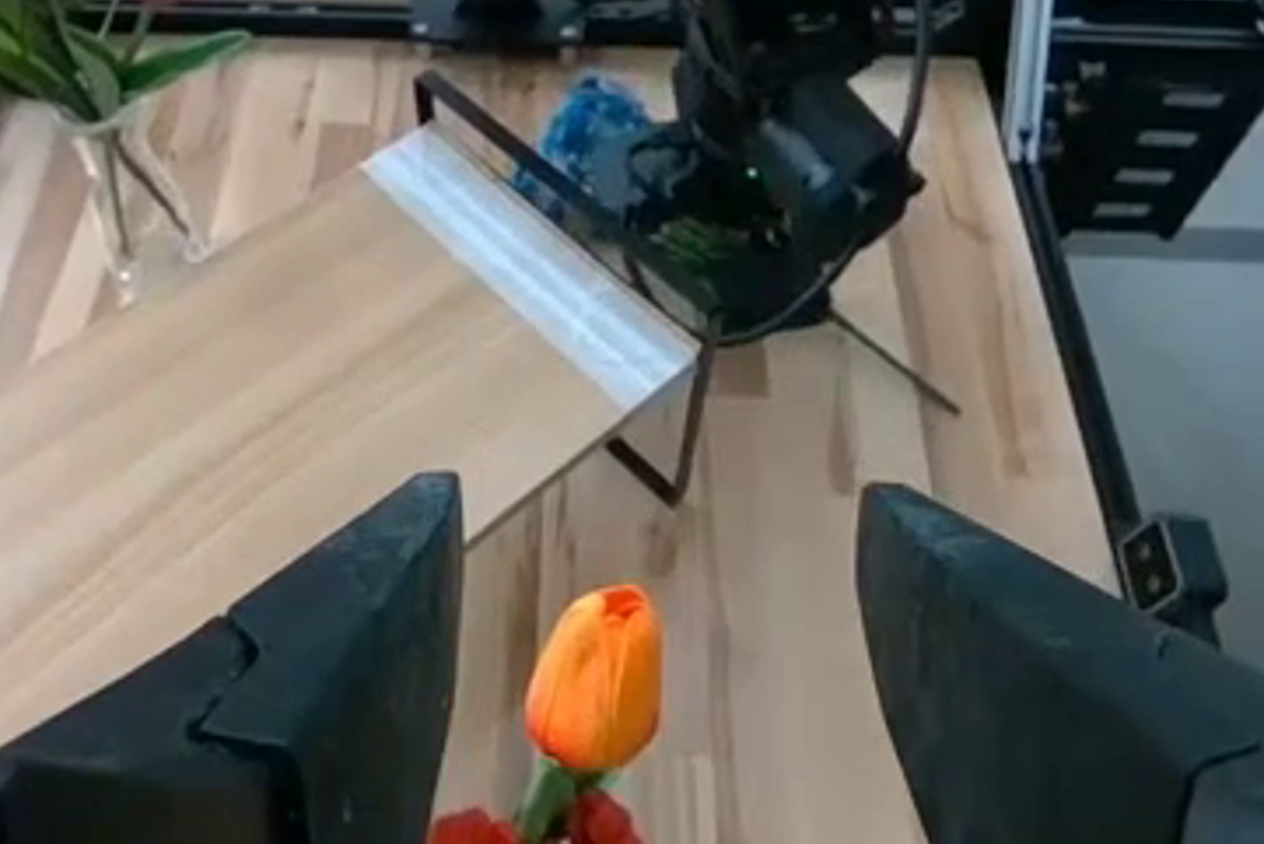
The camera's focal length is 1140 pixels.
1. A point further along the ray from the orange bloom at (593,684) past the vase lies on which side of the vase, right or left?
left
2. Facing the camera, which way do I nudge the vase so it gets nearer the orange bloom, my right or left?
left
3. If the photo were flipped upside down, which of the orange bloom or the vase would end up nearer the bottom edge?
the vase
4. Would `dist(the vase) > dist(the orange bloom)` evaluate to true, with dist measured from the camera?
yes
